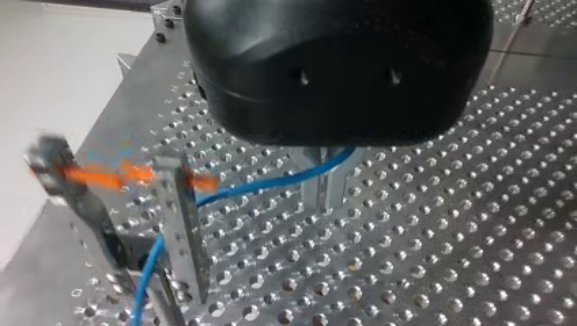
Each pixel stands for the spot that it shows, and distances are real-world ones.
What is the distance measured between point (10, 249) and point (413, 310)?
10.02 inches

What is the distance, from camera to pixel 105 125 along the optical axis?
338 mm

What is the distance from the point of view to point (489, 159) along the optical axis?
331 mm

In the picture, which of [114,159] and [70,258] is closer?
[70,258]

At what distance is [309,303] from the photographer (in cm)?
24.2

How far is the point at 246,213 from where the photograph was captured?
280mm

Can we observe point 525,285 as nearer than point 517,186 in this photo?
Yes

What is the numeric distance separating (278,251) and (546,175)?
0.719 feet

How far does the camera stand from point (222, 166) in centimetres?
30.5

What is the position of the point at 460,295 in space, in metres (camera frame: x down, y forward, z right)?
(0.072, 0.251, 0.101)

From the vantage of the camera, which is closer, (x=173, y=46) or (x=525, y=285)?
(x=525, y=285)

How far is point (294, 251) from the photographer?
26.4 cm

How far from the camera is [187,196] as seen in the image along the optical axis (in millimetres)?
97

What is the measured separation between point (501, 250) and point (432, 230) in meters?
0.045

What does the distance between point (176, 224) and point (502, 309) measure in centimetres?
22.2

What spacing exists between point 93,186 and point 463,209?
0.264m

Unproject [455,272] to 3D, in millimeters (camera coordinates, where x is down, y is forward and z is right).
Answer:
(61, 261, 102)

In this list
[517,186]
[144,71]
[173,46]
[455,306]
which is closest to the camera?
[455,306]

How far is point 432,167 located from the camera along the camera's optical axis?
321 mm

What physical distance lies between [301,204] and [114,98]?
0.197 metres

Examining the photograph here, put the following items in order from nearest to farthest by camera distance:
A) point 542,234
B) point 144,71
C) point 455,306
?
point 455,306 → point 542,234 → point 144,71

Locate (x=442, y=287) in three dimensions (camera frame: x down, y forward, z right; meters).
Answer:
(0.068, 0.254, 0.092)

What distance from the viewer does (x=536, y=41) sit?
0.467 meters
